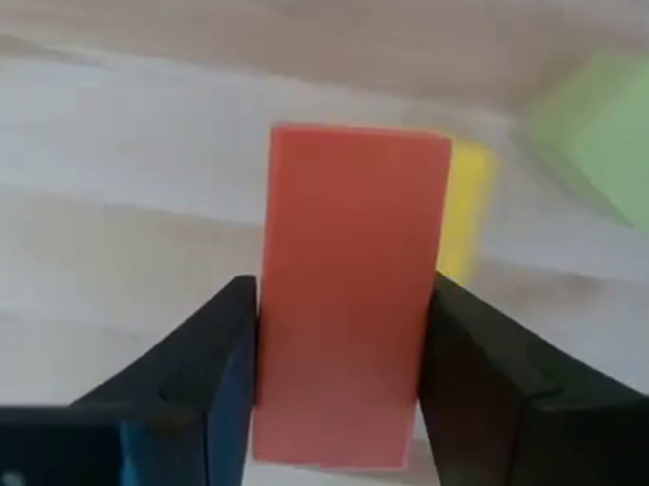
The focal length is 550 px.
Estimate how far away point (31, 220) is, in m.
0.172
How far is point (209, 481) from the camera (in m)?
0.065
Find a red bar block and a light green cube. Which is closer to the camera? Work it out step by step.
Red bar block: at (358, 176), depth ≈ 8.9 cm
Light green cube: at (626, 131), depth ≈ 13.2 cm
Comparison: 8.9 < 13.2
Closer: red bar block
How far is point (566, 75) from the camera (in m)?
0.153
